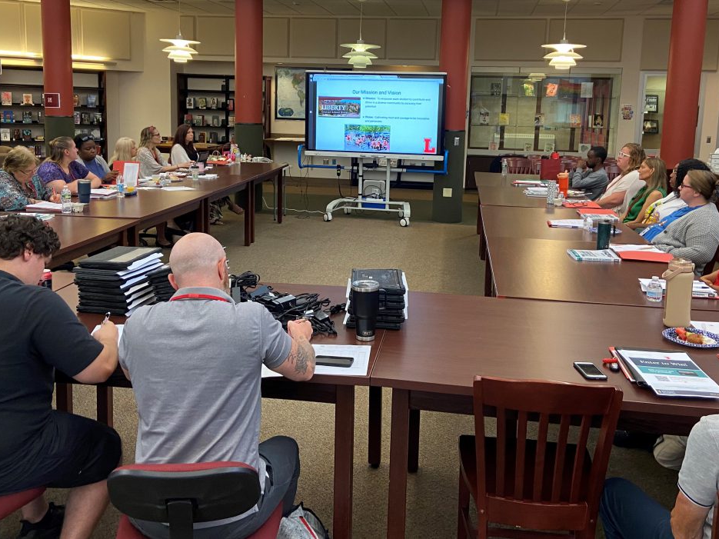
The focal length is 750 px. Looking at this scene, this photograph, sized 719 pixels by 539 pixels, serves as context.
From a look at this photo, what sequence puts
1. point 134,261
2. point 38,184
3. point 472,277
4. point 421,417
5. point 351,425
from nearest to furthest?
point 351,425 → point 134,261 → point 421,417 → point 38,184 → point 472,277

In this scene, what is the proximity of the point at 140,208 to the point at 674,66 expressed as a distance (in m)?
5.91

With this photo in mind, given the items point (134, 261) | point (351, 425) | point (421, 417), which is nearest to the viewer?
point (351, 425)

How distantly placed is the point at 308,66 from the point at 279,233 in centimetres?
589

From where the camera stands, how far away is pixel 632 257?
398 cm

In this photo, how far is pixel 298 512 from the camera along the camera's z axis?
7.32 feet

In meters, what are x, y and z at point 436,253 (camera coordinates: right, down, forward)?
(0.81, -0.17, 7.89)

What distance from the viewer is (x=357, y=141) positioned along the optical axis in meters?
10.2

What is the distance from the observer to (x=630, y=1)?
11112 millimetres

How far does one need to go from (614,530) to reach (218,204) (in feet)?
27.2

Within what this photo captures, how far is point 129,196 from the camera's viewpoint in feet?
20.5

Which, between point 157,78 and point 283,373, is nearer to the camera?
point 283,373

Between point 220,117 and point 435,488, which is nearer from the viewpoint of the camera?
point 435,488

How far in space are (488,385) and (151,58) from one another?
13293 mm

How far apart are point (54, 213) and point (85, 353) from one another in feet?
11.0

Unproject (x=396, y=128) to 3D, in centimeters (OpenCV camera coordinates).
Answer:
(49, -188, 1003)

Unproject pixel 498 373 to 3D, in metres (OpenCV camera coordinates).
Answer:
(0.41, 0.31, 2.22)

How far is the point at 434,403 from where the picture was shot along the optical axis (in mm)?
2213

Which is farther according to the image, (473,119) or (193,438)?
(473,119)

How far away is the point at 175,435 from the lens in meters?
1.86

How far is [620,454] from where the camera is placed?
130 inches

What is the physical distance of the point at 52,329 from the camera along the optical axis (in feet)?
6.52

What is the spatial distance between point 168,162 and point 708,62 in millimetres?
8846
